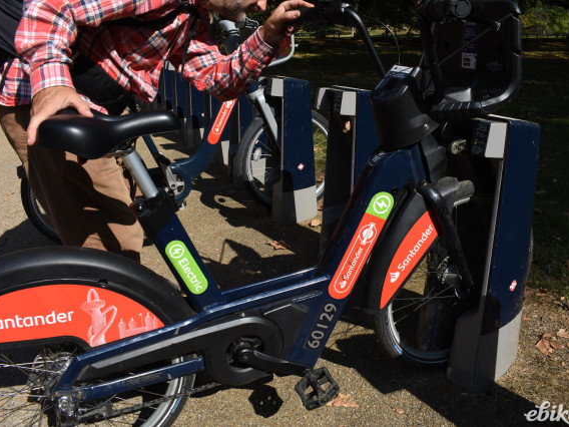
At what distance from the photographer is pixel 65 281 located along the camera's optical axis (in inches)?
79.4

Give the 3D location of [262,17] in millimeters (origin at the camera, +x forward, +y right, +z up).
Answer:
(22972, -910, 8295)

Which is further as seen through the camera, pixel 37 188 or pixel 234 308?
pixel 37 188

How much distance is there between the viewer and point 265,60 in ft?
8.04

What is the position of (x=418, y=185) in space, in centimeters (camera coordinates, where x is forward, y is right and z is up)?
(230, 57, 12)

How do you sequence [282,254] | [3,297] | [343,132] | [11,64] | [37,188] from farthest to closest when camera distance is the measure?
1. [282,254]
2. [343,132]
3. [37,188]
4. [11,64]
5. [3,297]

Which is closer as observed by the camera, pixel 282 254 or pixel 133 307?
pixel 133 307

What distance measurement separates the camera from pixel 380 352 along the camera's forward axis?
10.1 feet

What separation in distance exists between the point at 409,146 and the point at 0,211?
469cm

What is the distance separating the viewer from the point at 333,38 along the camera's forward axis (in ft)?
96.5

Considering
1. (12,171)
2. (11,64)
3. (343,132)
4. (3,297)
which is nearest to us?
(3,297)

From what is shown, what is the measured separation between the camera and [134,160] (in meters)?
2.06

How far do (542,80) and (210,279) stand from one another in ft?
40.0

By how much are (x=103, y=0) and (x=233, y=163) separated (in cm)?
402

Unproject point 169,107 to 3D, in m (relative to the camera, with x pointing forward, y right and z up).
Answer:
(8.30, -1.75, 1.61)

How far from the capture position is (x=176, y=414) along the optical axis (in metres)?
2.41

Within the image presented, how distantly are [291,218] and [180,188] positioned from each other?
3.47 feet

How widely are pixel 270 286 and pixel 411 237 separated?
67cm

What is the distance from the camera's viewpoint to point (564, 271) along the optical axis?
3.76 meters

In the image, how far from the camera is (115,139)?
1.85 meters

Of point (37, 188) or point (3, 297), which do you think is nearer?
point (3, 297)

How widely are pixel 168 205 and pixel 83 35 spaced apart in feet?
2.51

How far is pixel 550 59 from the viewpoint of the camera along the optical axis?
16.3 metres
